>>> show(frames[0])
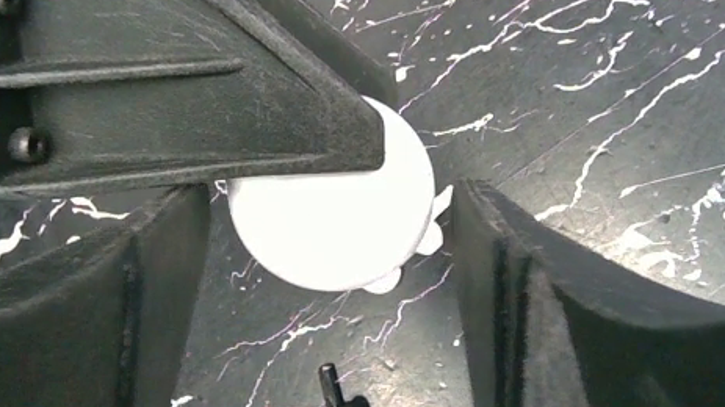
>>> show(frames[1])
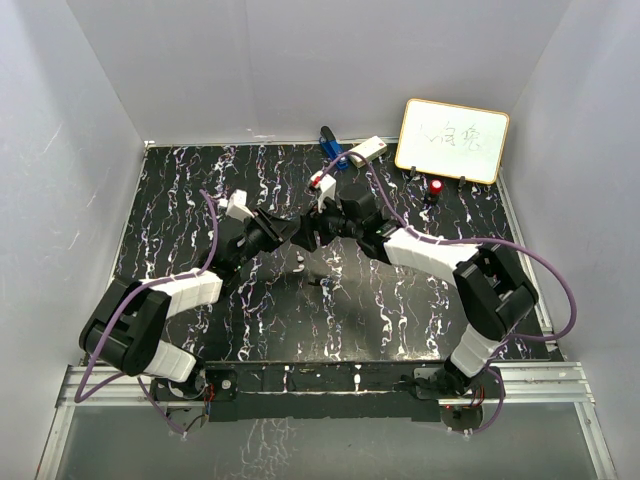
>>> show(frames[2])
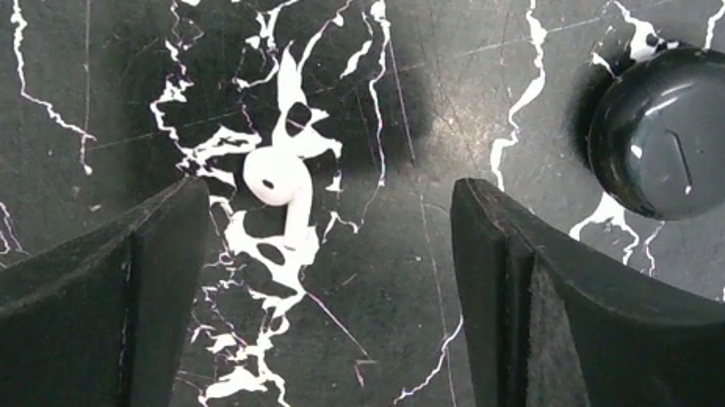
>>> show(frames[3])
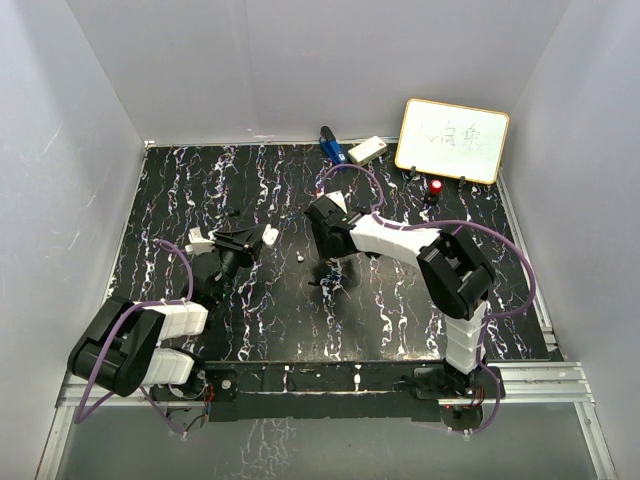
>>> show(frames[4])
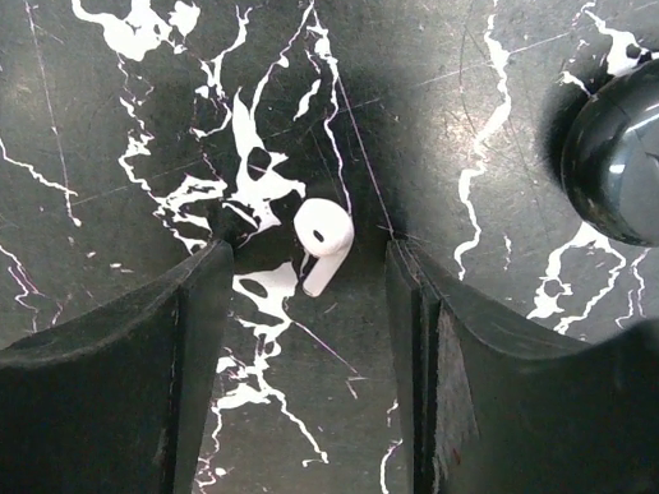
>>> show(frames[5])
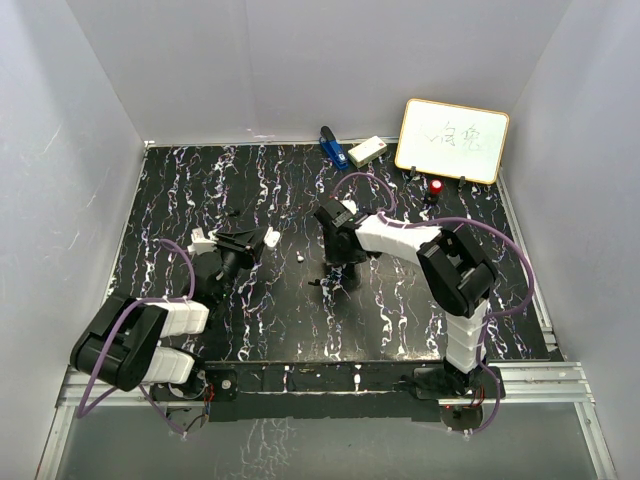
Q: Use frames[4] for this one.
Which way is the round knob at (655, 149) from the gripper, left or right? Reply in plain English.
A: The round knob at (655, 149)? right.
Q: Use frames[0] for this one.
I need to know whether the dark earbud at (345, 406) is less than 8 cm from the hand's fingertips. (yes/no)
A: No.
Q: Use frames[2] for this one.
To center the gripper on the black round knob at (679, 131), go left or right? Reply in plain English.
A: Looks like right.
